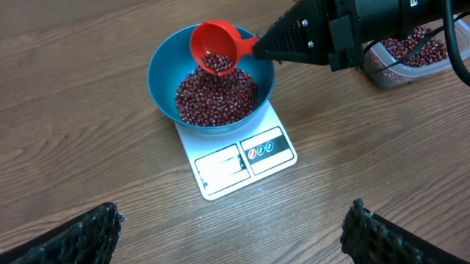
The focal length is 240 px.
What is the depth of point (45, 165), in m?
0.367
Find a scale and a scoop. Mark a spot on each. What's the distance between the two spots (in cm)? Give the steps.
Scale: at (242, 165), depth ≈ 35.2 cm
Scoop: at (214, 48), depth ≈ 29.4 cm
Offset across the image ≈ 15.7 cm
Depth offset = 35.2 - 29.4 = 5.8 cm
Distance = √(offset across the image² + depth offset²) = √(15.7² + 5.8²) = 16.7 cm
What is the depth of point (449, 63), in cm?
36.6
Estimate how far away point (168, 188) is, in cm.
35.5
